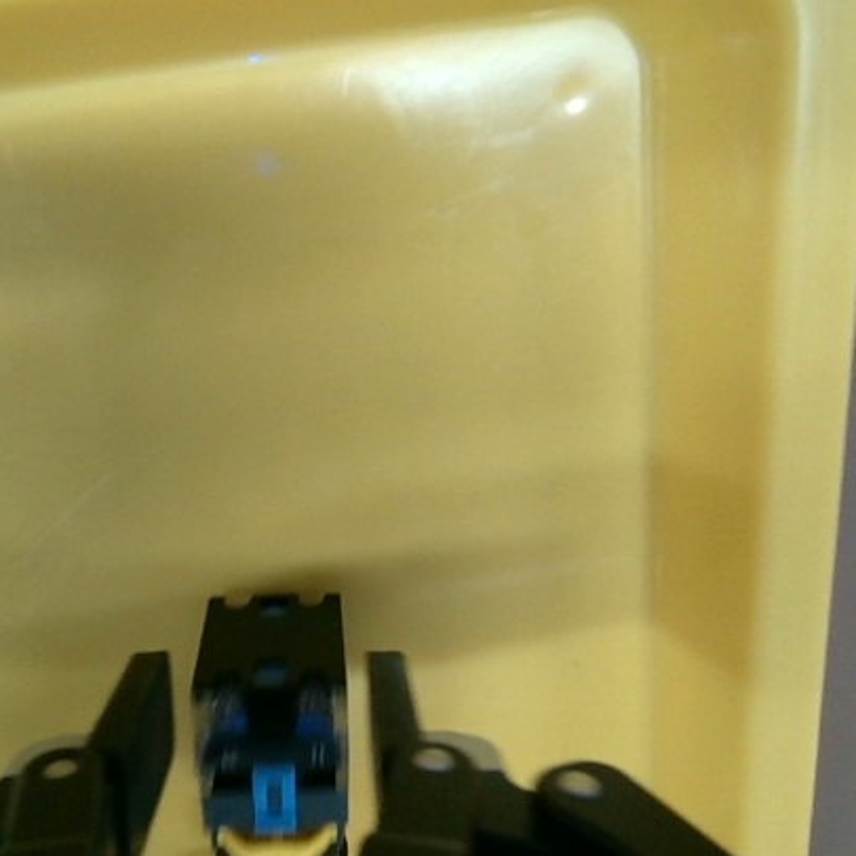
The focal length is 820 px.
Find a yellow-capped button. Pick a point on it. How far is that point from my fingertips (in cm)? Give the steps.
Where the fingertips would meet: at (267, 703), depth ≈ 16.4 cm
Yellow-capped button: at (268, 709), depth ≈ 15.0 cm
Forward = object depth − fingertip depth = 15.0 − 16.4 = -1.4 cm
Right of the fingertips ≈ 0.1 cm
Down from the fingertips ≈ -0.4 cm
Total distance = √(forward² + right² + down²) = √((-1.4)² + 0.1² + (-0.4)²) = 1.5 cm
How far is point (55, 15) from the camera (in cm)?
12.8
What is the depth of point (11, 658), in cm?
18.6
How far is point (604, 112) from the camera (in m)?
0.150
